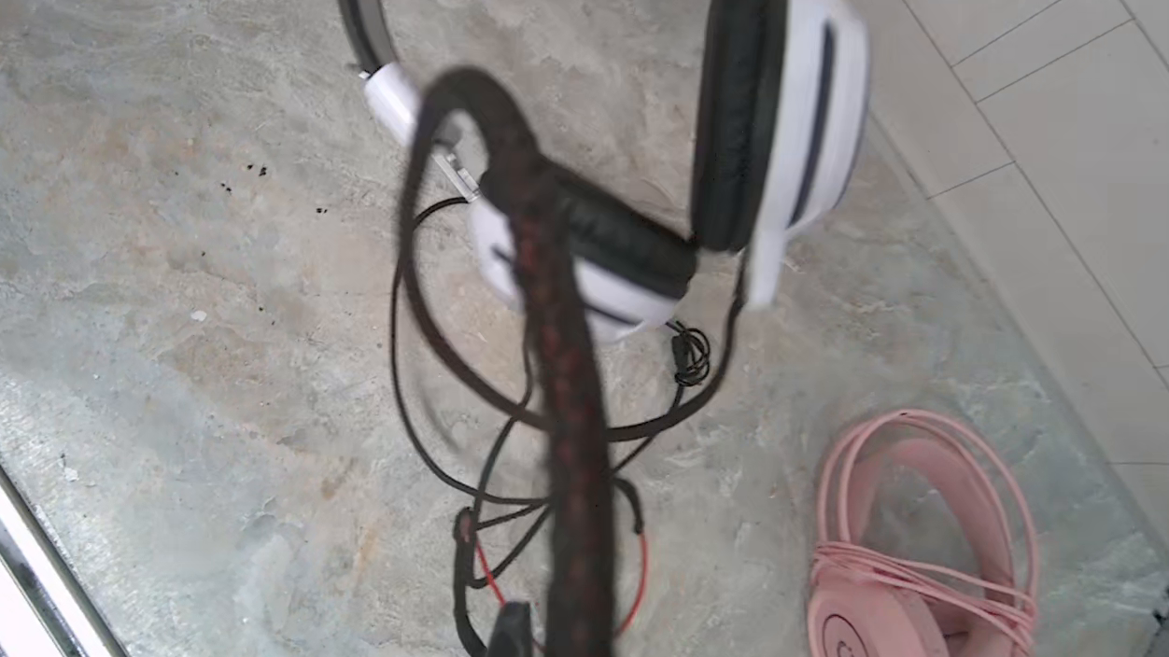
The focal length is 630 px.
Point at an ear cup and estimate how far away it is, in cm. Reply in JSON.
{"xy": [747, 15], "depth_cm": 21.1}
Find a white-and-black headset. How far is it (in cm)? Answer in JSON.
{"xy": [784, 74], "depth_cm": 20.5}
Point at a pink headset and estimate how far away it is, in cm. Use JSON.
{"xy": [921, 649], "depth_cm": 40.9}
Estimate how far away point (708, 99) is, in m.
0.221
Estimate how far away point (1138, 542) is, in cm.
61.2
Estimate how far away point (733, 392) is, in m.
0.518
